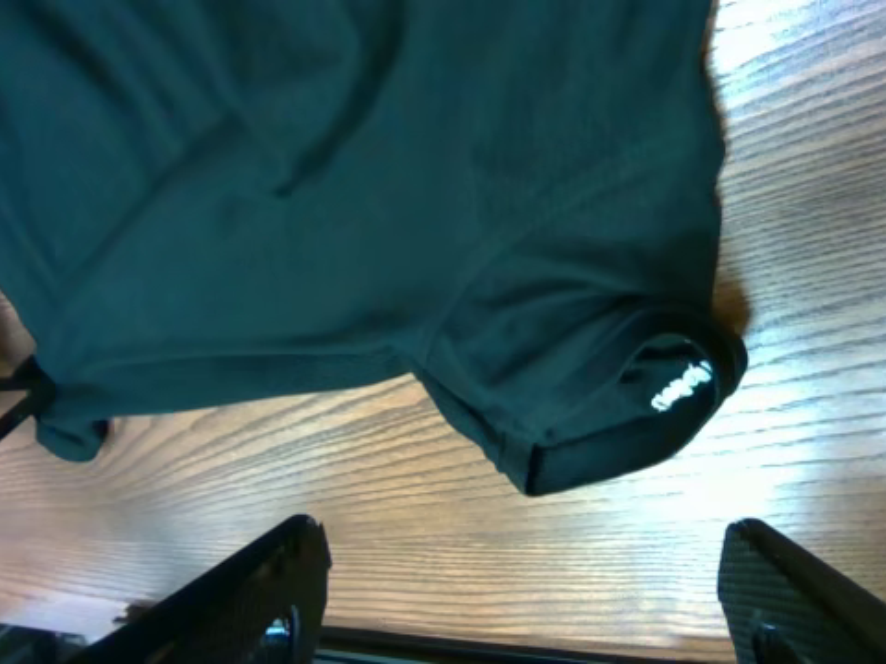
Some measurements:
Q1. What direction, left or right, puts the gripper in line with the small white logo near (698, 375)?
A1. Right

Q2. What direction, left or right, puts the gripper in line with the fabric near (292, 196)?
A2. Left

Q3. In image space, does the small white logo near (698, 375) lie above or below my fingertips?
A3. Above

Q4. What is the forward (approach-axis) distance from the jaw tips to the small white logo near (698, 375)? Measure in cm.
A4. 13.2 cm

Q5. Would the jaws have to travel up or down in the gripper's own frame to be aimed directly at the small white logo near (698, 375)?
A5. Down

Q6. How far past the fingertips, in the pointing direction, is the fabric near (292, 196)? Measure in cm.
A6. 20.8 cm

